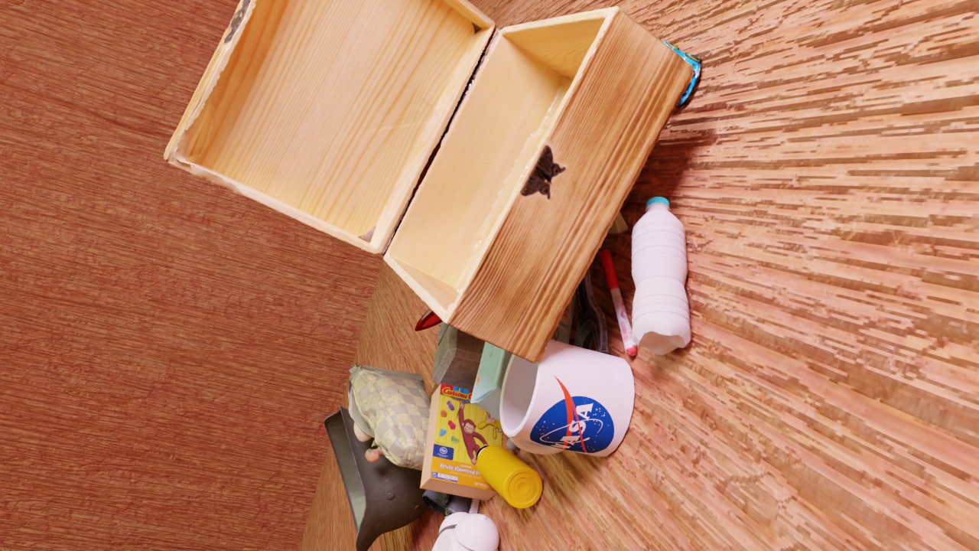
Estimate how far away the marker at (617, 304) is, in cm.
66.6
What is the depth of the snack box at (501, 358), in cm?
73.8
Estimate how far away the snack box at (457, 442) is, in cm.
89.3
